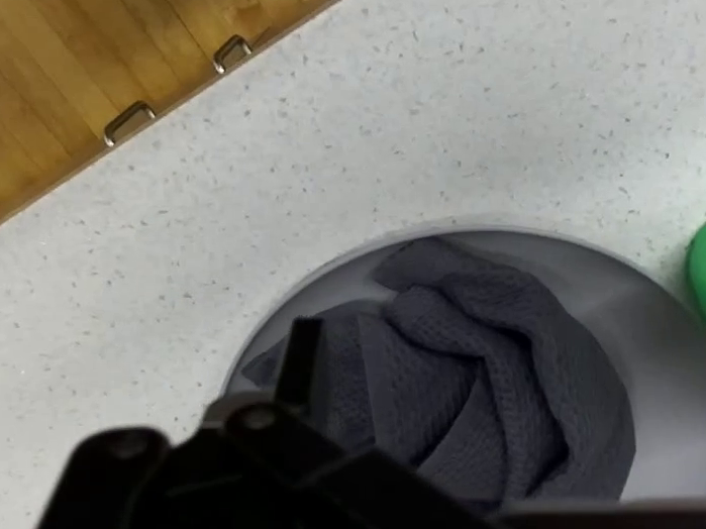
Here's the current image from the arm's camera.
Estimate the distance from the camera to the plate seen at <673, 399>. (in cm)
36.9 centimeters
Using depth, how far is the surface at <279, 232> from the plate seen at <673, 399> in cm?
21.5 centimeters
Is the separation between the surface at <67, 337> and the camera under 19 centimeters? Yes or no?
no
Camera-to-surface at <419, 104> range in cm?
31.2 centimeters
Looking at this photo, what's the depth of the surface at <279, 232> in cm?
34.1 centimeters
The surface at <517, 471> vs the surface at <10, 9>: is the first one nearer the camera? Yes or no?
yes
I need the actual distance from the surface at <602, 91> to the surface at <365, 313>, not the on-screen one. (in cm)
14.3 centimeters
